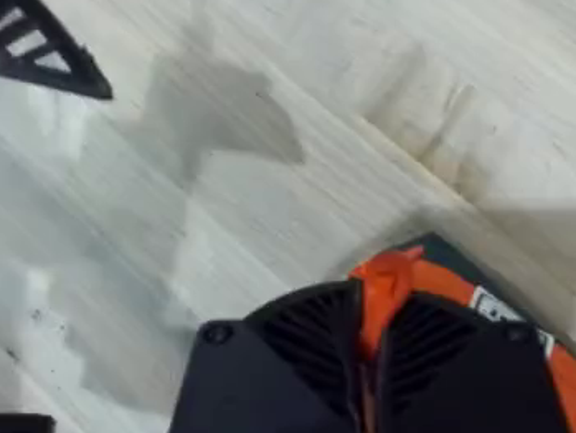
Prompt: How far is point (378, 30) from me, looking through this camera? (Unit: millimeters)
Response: 307 millimeters.

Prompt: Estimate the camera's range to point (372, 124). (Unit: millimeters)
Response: 305 millimeters.

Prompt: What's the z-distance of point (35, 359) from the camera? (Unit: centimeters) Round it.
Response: 35 centimeters.

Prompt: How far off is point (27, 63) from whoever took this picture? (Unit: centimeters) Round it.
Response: 16 centimeters.

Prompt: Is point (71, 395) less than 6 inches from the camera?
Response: No.

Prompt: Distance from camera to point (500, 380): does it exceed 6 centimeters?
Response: Yes.

